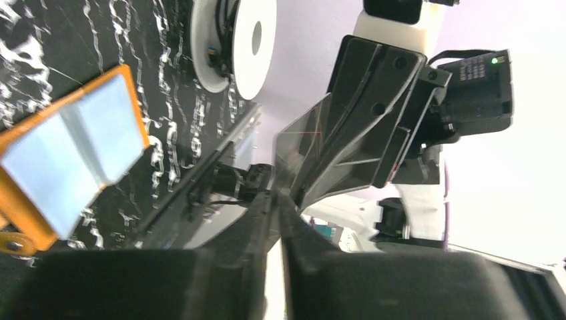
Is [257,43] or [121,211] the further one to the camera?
[257,43]

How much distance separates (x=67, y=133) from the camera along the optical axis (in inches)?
9.47

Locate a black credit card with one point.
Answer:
(302, 152)

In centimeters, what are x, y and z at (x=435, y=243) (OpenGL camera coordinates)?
(25.7, -13.2, -46.7)

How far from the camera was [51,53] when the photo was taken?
0.716ft

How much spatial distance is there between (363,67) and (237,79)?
27.4cm

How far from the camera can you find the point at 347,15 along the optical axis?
620 millimetres

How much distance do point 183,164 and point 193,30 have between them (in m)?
0.203

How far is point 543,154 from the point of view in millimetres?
658

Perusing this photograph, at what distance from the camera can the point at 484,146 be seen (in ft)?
2.239

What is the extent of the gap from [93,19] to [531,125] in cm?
82.0

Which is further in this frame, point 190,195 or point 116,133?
point 190,195

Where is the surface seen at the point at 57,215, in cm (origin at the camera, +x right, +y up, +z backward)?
(-18.4, -4.4, -23.8)

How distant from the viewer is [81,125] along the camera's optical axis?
24.7 cm

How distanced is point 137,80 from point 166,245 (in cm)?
28.1

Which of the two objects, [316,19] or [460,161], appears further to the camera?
[460,161]

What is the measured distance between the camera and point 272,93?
30.45 inches

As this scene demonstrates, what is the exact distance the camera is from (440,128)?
0.889 feet
